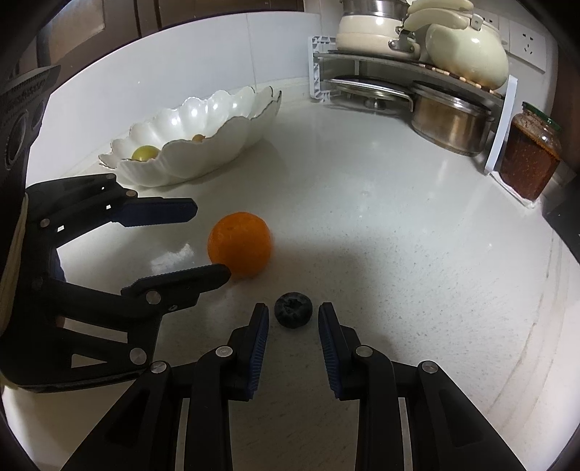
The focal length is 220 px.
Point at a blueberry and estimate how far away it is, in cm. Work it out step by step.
Position in the image: (293, 309)
Edges: (276, 318), (311, 301)
Apparent span = √((311 - 276)² + (318 - 301)²) = 39 px
Physical span ≈ 2.2 cm
Distance from the camera = focal length × physical span / apparent span = 220 × 2.2 / 39 = 12.4 cm
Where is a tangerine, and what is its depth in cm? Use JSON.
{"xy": [239, 244], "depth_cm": 13.6}
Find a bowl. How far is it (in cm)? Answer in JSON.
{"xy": [203, 152], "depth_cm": 19.7}
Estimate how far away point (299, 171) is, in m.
0.24
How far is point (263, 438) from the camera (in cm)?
8.8
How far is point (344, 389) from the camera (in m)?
0.07
